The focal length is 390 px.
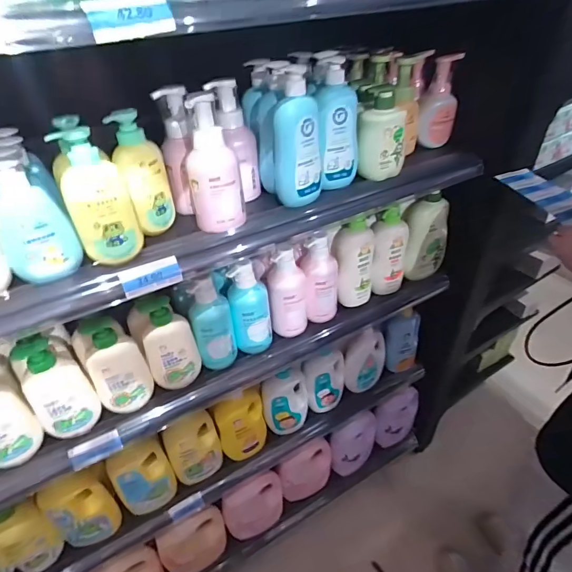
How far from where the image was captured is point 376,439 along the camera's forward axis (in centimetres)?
127.8

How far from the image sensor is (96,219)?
19.69 inches

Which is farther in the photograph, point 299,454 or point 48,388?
point 299,454

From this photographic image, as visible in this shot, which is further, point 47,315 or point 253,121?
point 253,121

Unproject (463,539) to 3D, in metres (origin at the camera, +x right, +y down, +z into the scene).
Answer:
(0.533, 0.761, 1.186)

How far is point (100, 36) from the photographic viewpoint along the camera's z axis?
377 millimetres

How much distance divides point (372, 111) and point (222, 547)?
45.35 inches

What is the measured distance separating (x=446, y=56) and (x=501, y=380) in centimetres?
134.2

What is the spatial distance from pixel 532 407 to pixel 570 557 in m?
0.896

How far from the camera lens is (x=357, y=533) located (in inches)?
56.68

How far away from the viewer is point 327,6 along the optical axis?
50.3 centimetres

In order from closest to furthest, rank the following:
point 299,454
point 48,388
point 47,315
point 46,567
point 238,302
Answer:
point 47,315, point 48,388, point 238,302, point 46,567, point 299,454

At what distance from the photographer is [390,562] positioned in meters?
1.339

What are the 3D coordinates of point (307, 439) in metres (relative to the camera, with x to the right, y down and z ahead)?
(0.061, 0.425, 1.097)

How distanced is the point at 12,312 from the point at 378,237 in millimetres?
673

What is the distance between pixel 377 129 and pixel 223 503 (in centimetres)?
98.7

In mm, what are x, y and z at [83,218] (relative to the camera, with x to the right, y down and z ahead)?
(-255, -85, 497)

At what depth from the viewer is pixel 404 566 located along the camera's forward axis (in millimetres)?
1308

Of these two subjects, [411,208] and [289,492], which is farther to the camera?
[289,492]

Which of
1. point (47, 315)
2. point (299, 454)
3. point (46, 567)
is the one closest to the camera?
point (47, 315)

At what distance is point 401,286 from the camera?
3.094 feet

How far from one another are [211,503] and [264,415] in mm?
289

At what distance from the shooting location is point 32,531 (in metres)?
0.750
